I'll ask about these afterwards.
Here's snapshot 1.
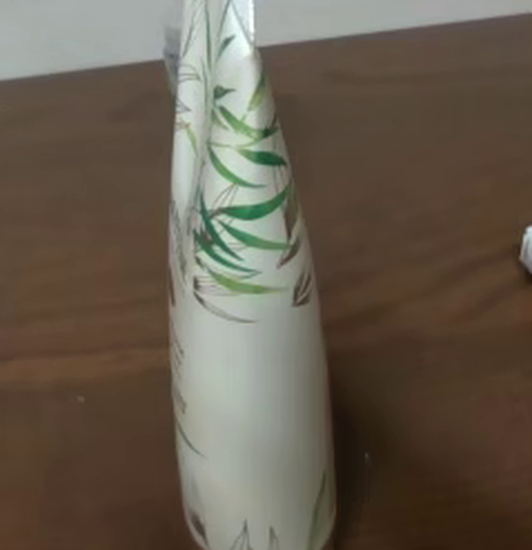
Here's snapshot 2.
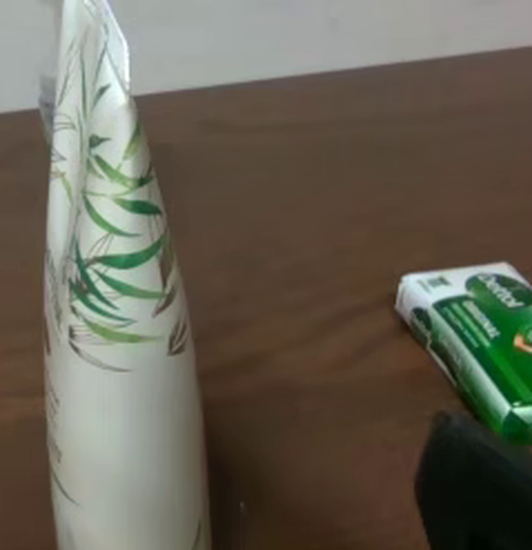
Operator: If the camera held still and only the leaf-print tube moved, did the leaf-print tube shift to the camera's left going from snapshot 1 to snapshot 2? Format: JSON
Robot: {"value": "yes"}
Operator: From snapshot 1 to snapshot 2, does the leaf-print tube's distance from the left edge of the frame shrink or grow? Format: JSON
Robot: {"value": "shrink"}
